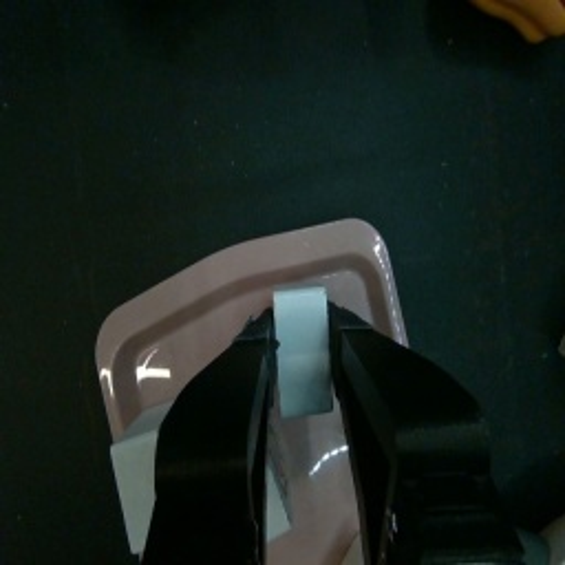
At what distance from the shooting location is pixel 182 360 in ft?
0.55

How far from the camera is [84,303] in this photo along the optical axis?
16.7cm

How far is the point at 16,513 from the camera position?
0.16 meters

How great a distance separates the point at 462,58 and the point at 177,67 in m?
0.14

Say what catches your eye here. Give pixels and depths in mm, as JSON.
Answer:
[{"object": "tray", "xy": [199, 334], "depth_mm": 169}]

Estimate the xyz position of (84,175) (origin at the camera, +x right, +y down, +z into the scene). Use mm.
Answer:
(-97, -39, 168)

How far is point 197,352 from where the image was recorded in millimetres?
169

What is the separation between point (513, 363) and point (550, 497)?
0.183 feet

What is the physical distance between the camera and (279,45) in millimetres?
173

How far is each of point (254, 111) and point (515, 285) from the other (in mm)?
149

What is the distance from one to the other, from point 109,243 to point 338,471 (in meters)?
0.14

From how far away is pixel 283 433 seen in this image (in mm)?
170

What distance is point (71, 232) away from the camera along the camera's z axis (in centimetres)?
16.7

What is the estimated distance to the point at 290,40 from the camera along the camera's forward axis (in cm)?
17.3

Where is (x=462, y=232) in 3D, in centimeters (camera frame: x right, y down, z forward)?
(9.1, -1.8, 17.7)
